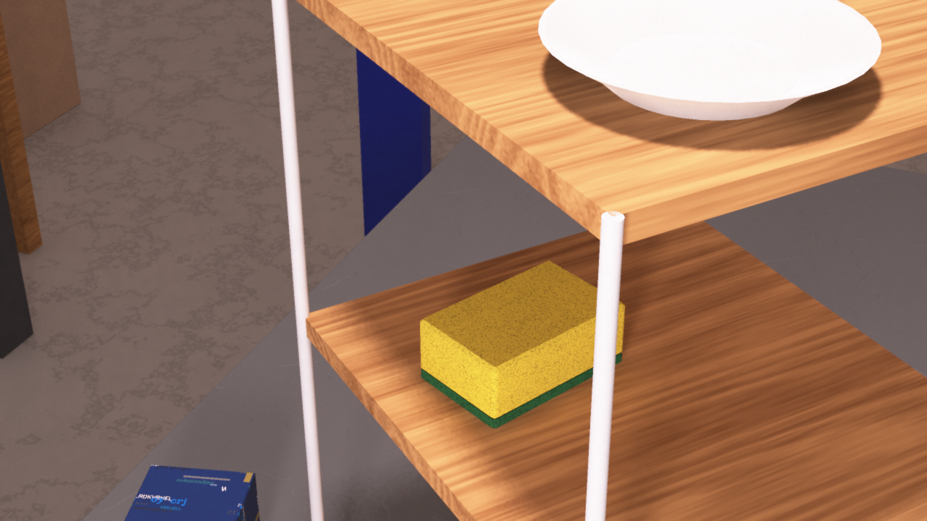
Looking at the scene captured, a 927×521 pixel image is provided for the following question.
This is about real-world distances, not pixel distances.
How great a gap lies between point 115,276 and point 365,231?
703 millimetres

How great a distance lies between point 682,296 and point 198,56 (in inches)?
135.63

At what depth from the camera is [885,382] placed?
0.813 meters

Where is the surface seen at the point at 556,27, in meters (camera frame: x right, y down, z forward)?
(0.041, -0.102, 0.631)

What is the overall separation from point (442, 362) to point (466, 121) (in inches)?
8.50

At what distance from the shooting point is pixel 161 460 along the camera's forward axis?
44.33 inches

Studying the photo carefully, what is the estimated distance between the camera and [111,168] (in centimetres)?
356.2

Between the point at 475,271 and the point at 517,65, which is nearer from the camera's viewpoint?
the point at 517,65

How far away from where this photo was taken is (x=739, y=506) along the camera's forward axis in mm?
724

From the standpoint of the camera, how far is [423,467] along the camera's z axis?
0.761m

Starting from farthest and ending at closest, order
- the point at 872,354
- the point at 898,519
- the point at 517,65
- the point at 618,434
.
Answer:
the point at 872,354, the point at 618,434, the point at 898,519, the point at 517,65

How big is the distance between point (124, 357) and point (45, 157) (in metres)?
0.947

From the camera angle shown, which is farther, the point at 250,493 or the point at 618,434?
the point at 250,493

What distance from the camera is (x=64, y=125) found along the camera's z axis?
377.2 centimetres

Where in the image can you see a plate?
(712, 51)

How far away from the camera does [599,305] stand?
0.543 meters

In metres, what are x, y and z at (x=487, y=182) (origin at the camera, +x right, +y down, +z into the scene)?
(0.026, -0.082, 1.516)

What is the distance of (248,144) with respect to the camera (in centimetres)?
367.5
